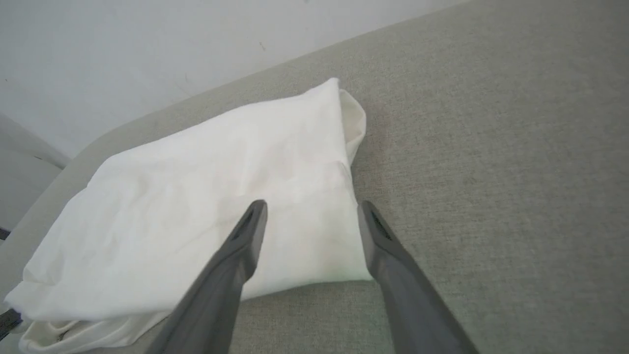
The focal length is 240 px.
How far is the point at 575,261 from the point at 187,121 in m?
0.42

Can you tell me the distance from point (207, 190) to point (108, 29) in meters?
0.62

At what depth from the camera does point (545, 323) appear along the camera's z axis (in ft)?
0.33

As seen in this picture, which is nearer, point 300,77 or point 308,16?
point 300,77

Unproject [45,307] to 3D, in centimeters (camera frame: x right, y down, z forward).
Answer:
(-21.8, 10.6, 18.6)

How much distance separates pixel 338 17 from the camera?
1.534 ft

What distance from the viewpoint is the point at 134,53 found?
0.57 m

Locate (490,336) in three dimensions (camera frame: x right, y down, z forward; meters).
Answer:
(0.080, 0.071, 0.105)

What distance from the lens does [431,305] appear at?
0.06 metres

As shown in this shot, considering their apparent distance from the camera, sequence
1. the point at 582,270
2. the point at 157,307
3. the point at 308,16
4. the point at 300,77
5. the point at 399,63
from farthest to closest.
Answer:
the point at 308,16, the point at 300,77, the point at 399,63, the point at 157,307, the point at 582,270

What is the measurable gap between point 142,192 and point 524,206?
0.909 feet

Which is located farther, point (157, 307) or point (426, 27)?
point (426, 27)

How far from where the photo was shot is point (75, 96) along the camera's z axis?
2.244ft

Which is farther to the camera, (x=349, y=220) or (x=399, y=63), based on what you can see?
(x=399, y=63)

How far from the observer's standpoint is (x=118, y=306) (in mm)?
157

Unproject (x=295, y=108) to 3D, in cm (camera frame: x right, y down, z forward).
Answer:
(-1.3, -5.0, 17.7)

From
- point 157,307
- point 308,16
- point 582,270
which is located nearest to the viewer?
point 582,270

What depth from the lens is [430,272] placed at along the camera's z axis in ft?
0.41

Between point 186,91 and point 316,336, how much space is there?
682 mm

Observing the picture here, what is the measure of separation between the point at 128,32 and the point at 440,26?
635 mm

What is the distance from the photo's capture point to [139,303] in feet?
0.50

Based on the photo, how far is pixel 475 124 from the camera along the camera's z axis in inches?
6.45

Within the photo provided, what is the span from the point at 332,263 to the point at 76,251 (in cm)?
23.5
